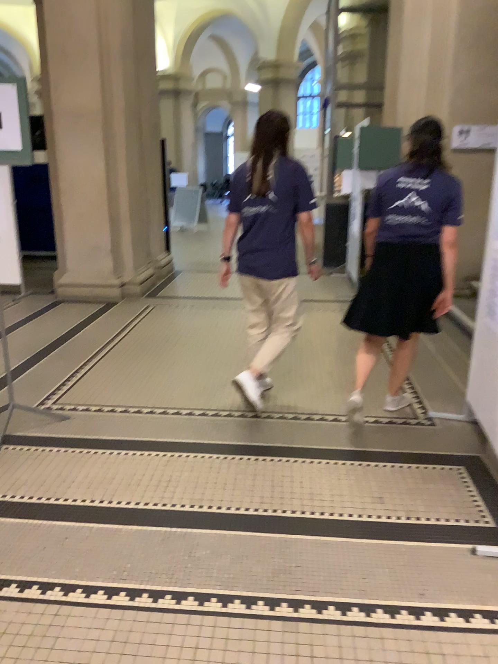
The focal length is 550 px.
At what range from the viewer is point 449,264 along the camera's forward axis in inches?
113

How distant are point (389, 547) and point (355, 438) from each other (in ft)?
2.86

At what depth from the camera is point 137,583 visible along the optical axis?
1912 mm

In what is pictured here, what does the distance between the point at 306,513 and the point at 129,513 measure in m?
0.73

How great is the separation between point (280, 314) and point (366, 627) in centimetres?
188

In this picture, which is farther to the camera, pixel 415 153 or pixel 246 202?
pixel 246 202

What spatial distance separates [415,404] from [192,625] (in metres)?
2.03

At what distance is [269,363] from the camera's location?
398cm

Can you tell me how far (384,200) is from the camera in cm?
293

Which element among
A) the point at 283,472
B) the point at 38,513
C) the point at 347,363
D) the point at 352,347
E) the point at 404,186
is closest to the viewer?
the point at 38,513

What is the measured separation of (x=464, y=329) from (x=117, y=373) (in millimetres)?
2857

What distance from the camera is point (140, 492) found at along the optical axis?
8.00 ft

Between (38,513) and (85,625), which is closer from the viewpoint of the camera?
(85,625)

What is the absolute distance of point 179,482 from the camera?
2529 mm

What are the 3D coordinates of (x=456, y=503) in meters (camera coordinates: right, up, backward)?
(0.89, -0.76, -2.36)

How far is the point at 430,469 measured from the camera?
8.65ft

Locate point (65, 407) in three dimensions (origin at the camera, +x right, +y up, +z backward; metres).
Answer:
(-1.09, -0.49, -3.28)

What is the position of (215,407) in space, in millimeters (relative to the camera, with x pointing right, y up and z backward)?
(-196, -494, -3297)

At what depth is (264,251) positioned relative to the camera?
3.10 m

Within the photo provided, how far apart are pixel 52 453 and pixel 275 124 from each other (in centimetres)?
211

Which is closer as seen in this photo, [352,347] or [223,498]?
[223,498]

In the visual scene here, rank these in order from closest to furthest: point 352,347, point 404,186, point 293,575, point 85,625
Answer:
point 85,625
point 293,575
point 404,186
point 352,347

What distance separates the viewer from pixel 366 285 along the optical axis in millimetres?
3006
